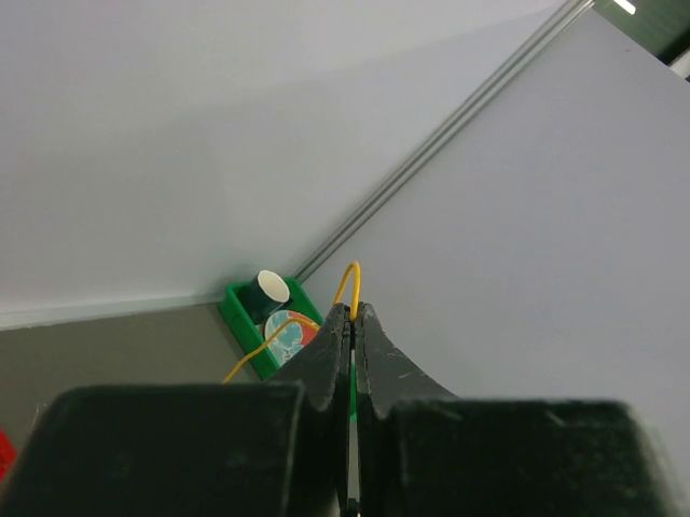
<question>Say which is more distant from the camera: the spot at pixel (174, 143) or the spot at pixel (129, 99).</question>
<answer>The spot at pixel (174, 143)</answer>
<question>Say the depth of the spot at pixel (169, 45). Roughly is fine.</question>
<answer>0.44 metres</answer>
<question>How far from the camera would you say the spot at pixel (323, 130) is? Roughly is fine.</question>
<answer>0.71 metres</answer>
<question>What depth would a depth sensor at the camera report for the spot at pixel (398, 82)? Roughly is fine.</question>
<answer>0.73 metres</answer>
